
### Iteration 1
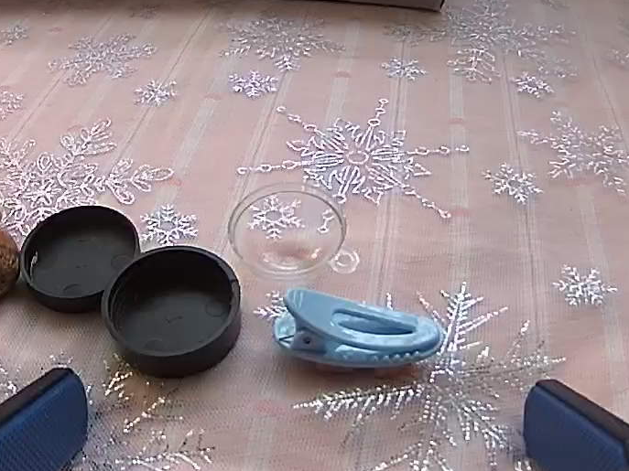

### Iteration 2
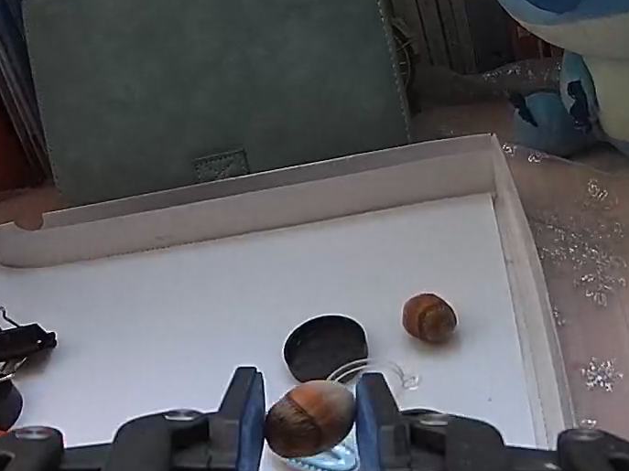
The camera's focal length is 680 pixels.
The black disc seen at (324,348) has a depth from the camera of 26.9 cm.
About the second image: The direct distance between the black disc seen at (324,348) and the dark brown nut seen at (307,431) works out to 13.2 cm.
